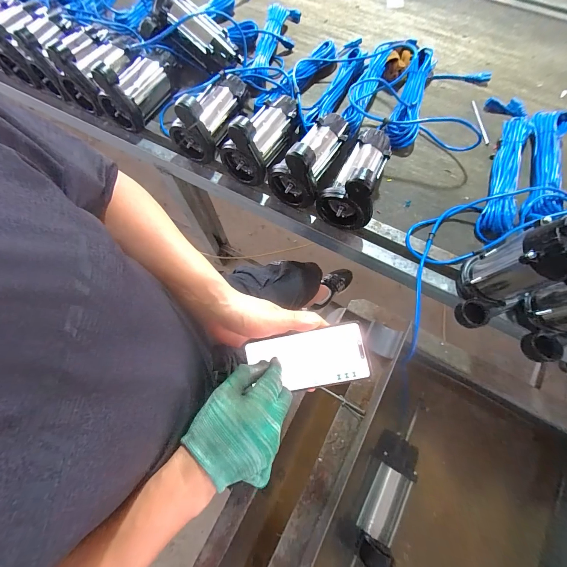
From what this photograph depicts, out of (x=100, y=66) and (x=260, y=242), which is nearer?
(x=100, y=66)

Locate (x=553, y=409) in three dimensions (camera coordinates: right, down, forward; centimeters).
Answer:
(50.4, 23.5, 54.0)

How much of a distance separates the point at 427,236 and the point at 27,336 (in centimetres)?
71.5

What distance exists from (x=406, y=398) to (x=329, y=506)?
320 mm

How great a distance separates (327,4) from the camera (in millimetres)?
930

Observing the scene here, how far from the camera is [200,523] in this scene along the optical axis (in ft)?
3.81

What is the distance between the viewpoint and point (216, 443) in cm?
28.4

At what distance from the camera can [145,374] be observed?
25.4 cm

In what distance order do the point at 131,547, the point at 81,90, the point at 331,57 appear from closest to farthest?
1. the point at 131,547
2. the point at 81,90
3. the point at 331,57

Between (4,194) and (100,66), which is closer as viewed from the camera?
(4,194)

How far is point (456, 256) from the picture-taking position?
636 millimetres

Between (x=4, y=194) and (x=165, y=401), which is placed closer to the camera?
(x=4, y=194)

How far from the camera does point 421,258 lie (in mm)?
632

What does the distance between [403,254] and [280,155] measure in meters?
0.40

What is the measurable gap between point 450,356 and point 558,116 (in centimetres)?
70.1

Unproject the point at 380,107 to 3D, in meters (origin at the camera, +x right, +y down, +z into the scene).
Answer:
(0.288, -0.525, 0.807)

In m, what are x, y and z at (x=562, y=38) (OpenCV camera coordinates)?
(0.907, -0.798, 0.886)

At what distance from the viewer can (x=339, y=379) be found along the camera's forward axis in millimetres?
373

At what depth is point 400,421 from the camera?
69.7 centimetres

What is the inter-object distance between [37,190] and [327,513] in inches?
24.00

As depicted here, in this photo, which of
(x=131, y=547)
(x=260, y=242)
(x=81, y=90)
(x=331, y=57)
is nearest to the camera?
(x=131, y=547)

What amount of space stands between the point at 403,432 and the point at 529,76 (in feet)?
3.57

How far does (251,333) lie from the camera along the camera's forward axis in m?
0.35
